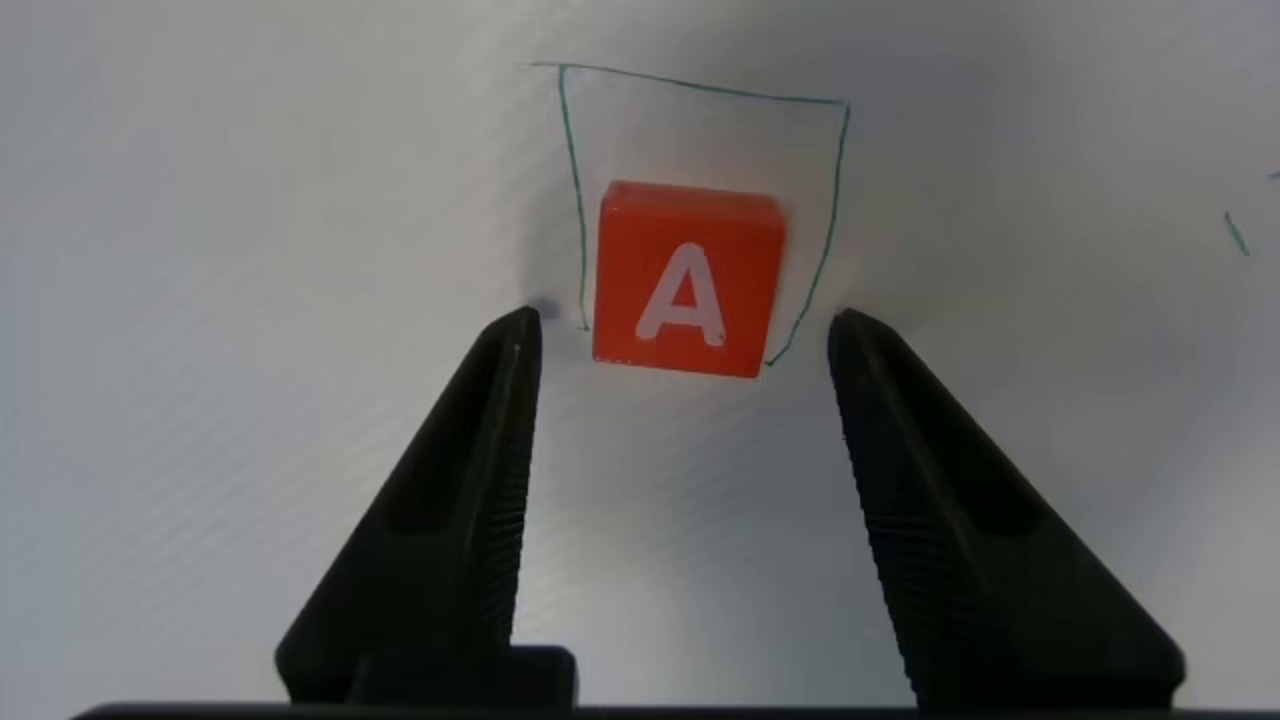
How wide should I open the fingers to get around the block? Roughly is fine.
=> ~29 mm.
